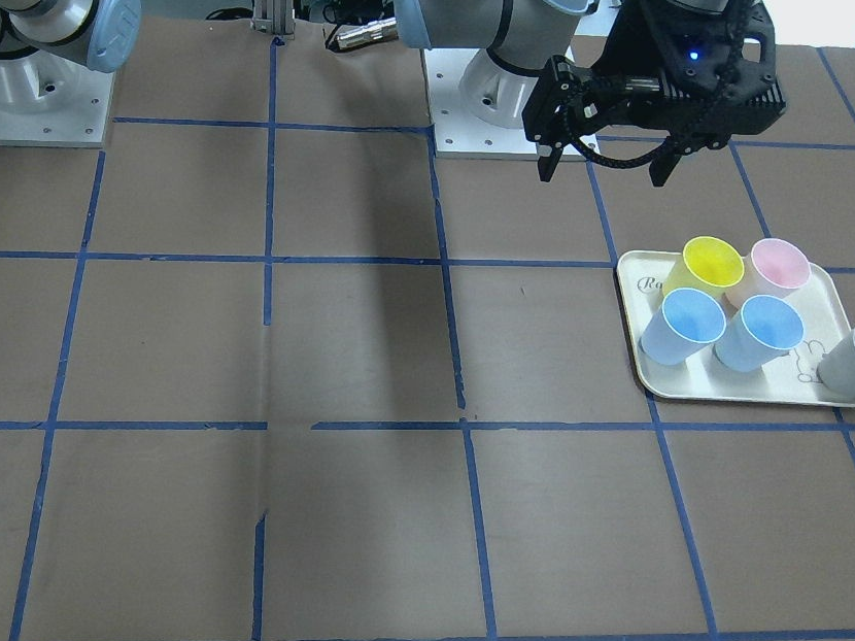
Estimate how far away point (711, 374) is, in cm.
90.9
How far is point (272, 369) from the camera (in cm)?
89.0
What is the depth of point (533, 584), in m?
0.777
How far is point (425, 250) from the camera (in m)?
0.988
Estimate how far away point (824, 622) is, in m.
0.768
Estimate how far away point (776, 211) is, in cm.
105.0
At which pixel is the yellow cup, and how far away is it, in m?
(708, 264), 0.937 m
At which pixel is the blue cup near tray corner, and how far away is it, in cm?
(686, 318), 90.5 cm
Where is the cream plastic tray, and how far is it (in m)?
(643, 276), 0.981 m
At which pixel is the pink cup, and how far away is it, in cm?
(773, 267), 94.4 cm
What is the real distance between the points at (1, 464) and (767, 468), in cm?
89.6
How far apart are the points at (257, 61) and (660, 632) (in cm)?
96.3
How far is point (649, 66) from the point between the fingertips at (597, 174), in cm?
13.3
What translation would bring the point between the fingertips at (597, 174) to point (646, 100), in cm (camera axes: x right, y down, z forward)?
-3.7, -0.9, -16.9
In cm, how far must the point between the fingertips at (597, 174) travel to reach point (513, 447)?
38.0
